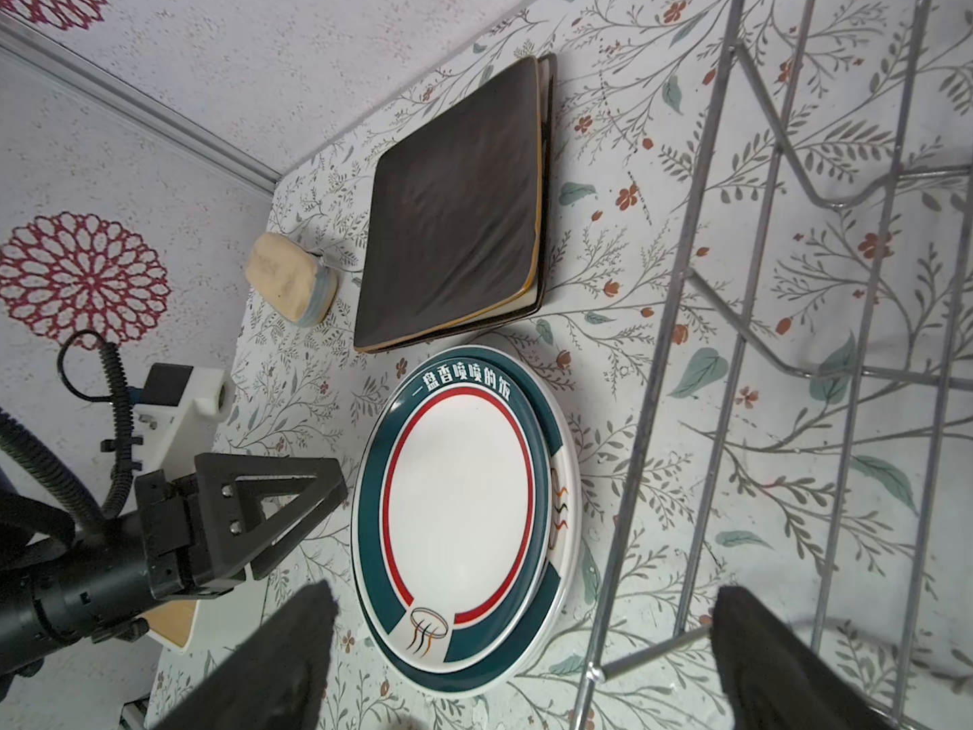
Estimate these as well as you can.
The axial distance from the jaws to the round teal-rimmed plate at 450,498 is 0.190 m.
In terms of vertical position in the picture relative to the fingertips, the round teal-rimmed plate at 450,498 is further up.
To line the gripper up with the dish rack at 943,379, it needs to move 0.173 m right.
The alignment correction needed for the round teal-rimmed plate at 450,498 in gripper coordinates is 0.051 m left and 0.149 m down.
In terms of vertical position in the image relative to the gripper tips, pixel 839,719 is further down.
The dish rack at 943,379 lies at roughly 0.185 m from the camera.
